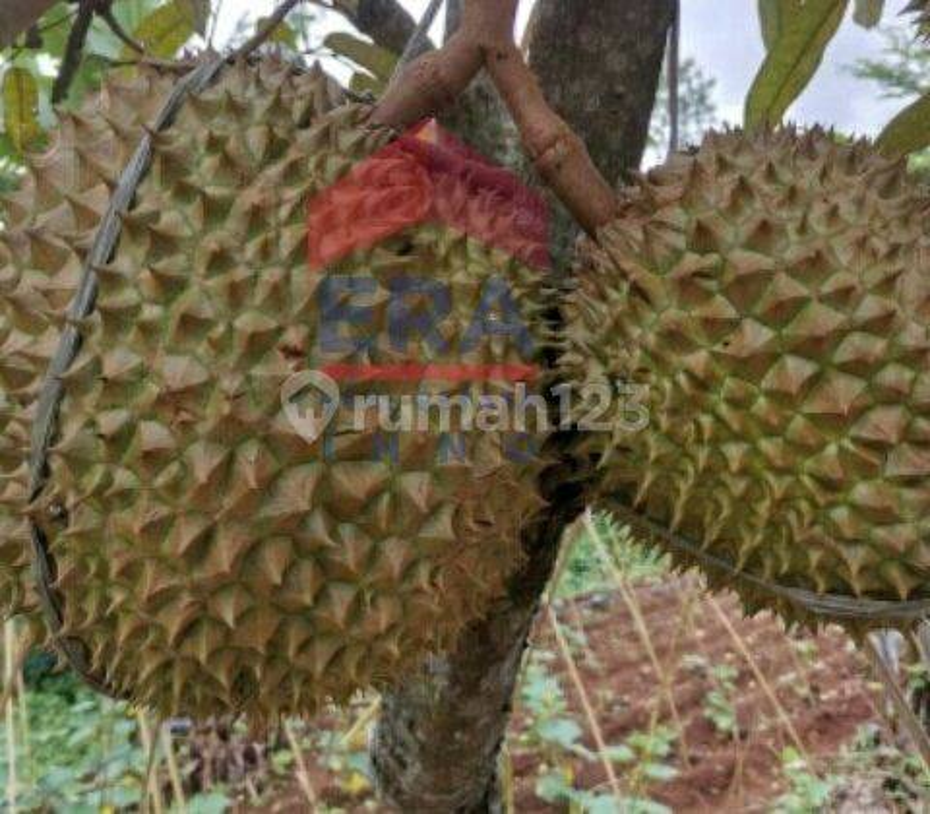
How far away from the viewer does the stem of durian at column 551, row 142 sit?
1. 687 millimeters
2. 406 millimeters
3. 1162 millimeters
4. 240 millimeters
1

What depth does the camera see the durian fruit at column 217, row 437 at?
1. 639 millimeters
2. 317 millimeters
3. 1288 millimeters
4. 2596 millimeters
1

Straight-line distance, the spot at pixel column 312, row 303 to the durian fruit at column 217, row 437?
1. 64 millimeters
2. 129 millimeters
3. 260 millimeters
1

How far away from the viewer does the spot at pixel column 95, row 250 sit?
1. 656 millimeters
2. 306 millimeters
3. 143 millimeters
1

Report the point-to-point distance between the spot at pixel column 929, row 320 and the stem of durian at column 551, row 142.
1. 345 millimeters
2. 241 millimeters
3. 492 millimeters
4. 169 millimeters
4

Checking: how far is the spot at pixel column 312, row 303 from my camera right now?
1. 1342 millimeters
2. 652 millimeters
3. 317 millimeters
2

